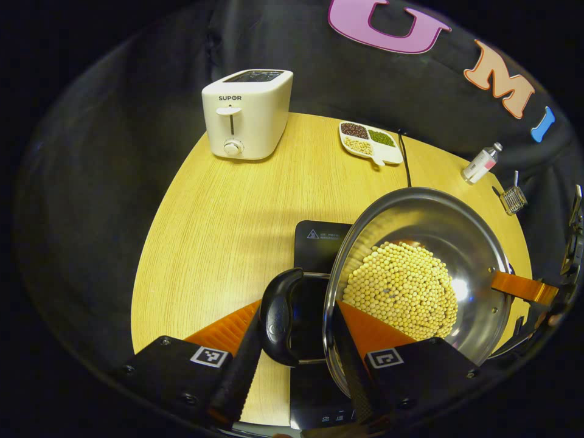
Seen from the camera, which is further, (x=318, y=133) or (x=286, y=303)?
(x=318, y=133)

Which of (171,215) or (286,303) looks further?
(171,215)

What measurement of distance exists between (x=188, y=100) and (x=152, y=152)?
0.184m

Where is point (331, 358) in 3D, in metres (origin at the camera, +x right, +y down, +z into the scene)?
(0.023, 0.096, 0.087)

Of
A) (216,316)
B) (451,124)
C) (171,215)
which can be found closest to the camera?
(216,316)

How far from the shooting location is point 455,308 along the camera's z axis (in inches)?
5.99

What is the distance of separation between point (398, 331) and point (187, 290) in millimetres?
236

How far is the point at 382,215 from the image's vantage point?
0.158 metres

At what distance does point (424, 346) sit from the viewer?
5.5 centimetres

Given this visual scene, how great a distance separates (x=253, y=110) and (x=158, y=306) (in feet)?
1.079

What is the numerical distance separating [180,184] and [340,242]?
11.05 inches

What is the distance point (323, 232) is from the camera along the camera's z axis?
0.225 meters

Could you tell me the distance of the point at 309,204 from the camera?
0.984ft

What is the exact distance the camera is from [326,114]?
1.683 ft

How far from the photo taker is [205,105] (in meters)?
0.225

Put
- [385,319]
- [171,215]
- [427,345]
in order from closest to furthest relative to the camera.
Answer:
[427,345] < [385,319] < [171,215]

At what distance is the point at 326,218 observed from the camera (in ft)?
0.950

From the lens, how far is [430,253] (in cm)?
19.5

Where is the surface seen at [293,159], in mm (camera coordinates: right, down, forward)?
(2, -129, 353)

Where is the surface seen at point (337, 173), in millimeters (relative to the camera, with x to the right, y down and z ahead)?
(84, -97, 345)

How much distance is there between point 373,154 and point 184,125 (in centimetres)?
45.2

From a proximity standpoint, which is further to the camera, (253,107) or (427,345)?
(253,107)

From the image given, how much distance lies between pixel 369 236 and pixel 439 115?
59.7 cm
